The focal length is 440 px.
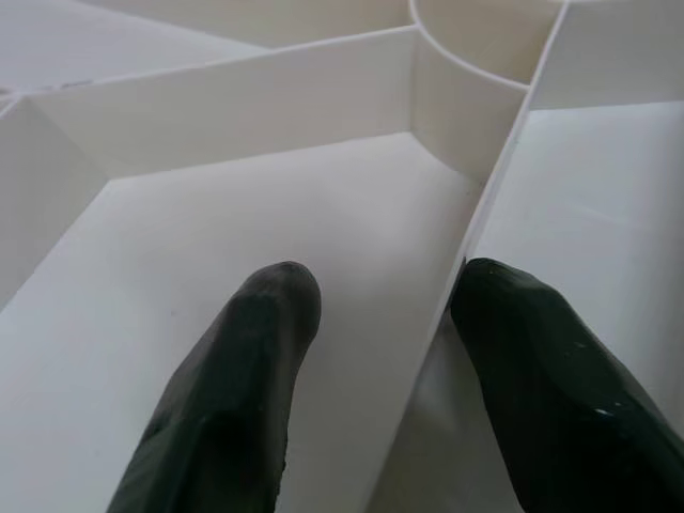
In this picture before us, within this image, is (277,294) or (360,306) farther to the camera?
(360,306)

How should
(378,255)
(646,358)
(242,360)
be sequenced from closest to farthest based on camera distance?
(242,360), (646,358), (378,255)

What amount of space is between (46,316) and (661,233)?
17.3cm

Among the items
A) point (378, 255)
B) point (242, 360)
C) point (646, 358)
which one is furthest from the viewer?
point (378, 255)

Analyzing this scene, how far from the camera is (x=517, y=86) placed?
10.9 cm

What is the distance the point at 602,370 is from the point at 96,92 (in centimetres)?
14.9

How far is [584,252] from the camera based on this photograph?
0.112m

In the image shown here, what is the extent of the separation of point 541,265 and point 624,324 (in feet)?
0.080

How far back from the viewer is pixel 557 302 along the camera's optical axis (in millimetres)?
71

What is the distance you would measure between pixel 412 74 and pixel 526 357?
0.290 ft

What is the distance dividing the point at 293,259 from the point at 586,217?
3.19 inches

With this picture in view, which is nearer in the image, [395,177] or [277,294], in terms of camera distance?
[277,294]

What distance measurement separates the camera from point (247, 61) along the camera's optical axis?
0.127 meters

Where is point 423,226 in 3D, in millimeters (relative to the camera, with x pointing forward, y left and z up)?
(122, -21, 8)

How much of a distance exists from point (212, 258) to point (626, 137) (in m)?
0.127

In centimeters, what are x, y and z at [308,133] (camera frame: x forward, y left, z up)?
(14.2, 1.3, 3.9)

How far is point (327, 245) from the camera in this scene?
0.128 meters

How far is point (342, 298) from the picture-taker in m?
0.116

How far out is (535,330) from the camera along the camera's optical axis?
68mm

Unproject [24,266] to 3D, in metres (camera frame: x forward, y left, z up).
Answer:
(0.135, 0.102, -0.004)

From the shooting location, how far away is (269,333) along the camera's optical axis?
6.7cm

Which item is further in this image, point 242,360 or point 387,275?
point 387,275

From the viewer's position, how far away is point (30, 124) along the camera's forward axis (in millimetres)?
132
